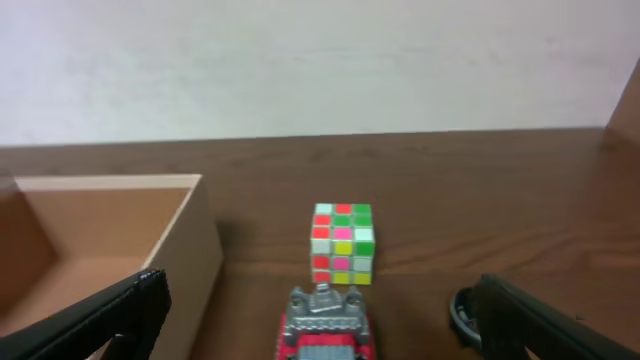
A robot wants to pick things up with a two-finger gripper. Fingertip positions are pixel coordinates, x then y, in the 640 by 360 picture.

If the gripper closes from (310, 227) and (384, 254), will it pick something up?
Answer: Yes

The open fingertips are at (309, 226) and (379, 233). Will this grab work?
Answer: Yes

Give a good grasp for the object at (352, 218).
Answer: [[303, 244], [381, 246]]

